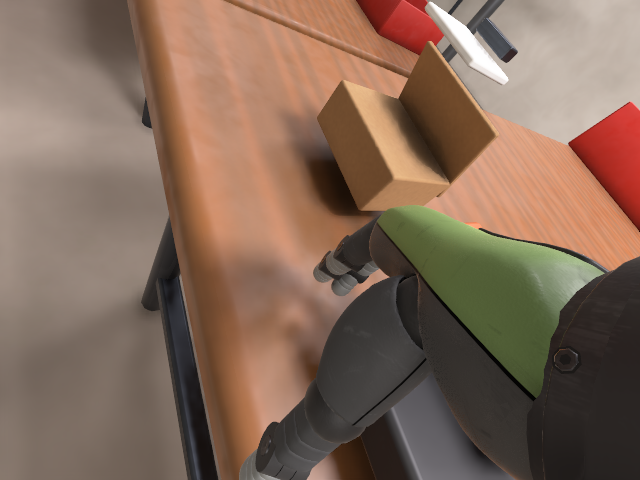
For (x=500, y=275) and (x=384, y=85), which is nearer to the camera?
(x=500, y=275)

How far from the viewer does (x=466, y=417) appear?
0.064 meters

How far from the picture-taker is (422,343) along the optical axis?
0.081 metres

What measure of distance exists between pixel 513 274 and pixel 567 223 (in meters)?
0.850

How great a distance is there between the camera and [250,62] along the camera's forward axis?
376mm

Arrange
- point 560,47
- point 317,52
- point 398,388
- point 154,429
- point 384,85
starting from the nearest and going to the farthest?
point 398,388 < point 317,52 < point 384,85 < point 154,429 < point 560,47

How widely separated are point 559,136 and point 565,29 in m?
1.170

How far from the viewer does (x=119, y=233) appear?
3.308ft

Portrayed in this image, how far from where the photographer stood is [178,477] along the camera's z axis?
0.787 metres

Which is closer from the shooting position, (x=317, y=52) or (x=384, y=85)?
(x=317, y=52)

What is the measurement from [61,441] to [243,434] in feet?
2.712

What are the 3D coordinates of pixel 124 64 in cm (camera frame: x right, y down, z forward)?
(-84.4, -75.8, 137.6)

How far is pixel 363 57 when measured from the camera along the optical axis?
1267mm

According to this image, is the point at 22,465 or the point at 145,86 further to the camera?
the point at 22,465

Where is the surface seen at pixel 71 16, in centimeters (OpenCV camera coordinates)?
(-105.8, -95.1, 135.7)

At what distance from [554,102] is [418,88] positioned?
4.482 m

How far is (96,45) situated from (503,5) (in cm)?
476.1

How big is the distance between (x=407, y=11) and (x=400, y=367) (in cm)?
172.3

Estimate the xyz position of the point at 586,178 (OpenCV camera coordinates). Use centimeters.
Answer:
(95.6, -22.1, 114.3)

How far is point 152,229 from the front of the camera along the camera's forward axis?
107.1cm

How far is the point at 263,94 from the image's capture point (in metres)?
0.357

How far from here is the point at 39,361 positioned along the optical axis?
76.2cm

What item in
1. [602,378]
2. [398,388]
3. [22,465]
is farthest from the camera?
[22,465]
